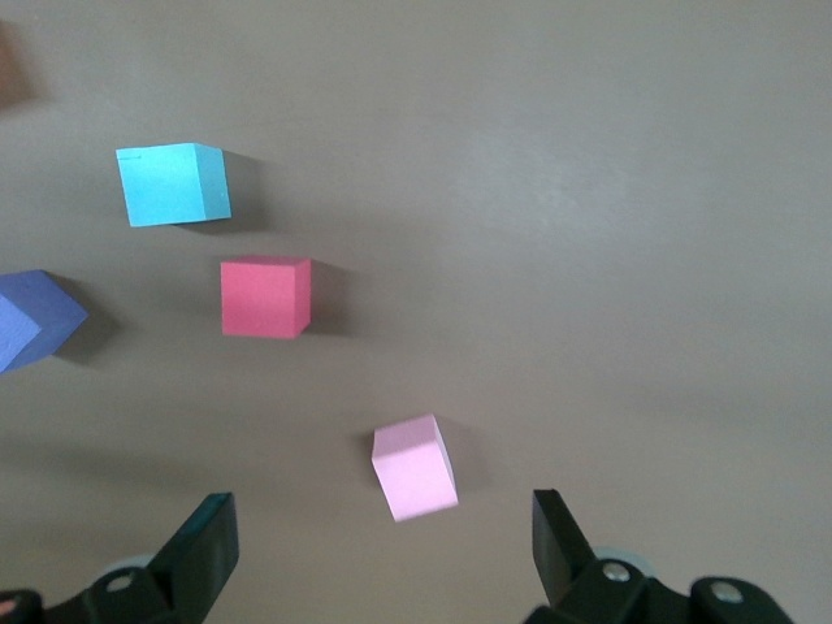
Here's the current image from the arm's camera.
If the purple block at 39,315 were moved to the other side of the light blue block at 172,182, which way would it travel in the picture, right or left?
Right.

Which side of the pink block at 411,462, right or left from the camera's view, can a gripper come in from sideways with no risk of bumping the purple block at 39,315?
Right.

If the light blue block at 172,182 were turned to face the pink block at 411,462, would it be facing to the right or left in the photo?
Right.

